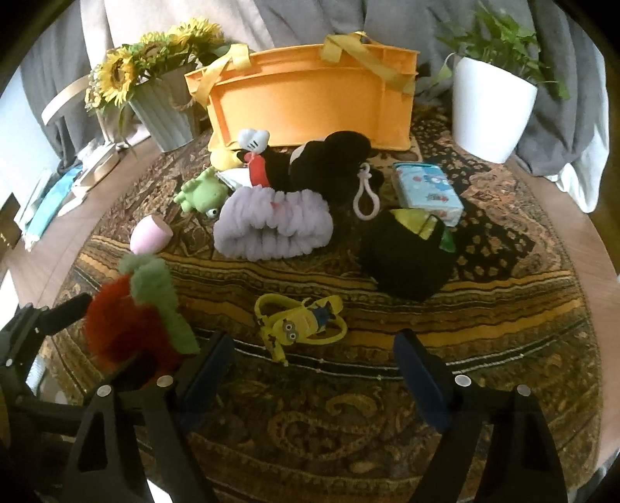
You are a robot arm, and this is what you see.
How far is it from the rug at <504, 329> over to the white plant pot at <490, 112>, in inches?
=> Roughly 11.4in.
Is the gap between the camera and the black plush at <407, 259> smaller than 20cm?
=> yes
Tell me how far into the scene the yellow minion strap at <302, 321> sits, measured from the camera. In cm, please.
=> That's 12.3cm.
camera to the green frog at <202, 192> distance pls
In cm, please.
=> The depth is 21.1cm.
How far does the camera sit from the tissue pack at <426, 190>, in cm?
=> 18.5cm from the camera.
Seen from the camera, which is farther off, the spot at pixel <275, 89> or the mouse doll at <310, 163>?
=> Probably the spot at pixel <275, 89>.
